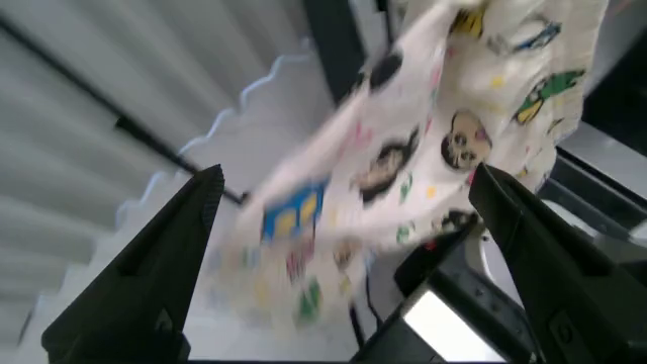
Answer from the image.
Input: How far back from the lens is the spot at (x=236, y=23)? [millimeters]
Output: 1313 millimeters from the camera.
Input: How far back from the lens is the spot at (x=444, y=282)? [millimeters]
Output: 429 millimeters from the camera.
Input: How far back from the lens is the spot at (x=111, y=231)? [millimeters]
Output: 1450 millimeters from the camera.
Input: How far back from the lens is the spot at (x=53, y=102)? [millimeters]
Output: 1047 millimeters from the camera.
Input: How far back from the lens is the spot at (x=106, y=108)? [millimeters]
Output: 1184 millimeters from the camera.
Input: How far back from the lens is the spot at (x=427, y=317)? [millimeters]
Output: 401 millimeters from the camera.
